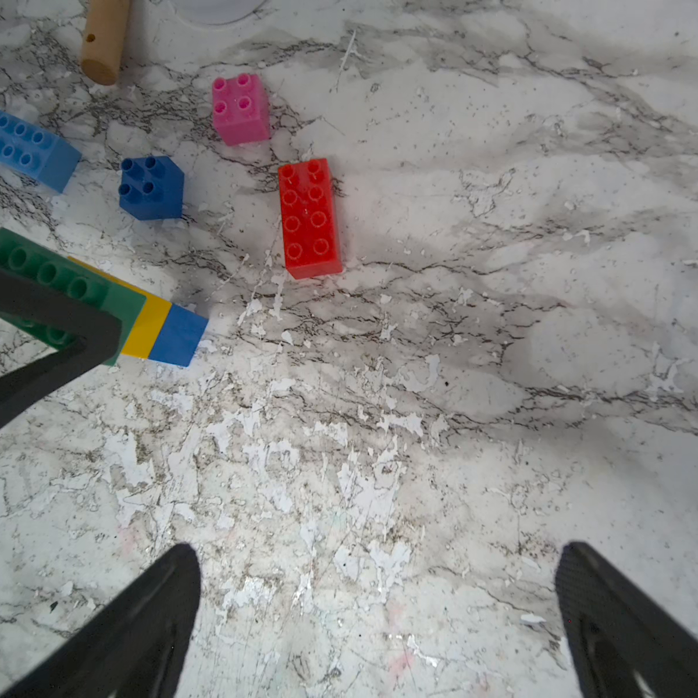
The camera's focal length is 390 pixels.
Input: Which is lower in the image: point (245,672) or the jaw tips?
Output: point (245,672)
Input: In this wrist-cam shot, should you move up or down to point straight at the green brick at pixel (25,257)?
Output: up
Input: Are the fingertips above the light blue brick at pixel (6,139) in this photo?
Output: no
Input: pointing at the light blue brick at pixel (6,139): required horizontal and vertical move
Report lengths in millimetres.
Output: 253 millimetres left, then 87 millimetres up
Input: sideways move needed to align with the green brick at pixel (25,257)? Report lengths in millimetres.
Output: 132 millimetres left
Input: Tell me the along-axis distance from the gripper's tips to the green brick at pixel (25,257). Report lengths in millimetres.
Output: 84 millimetres
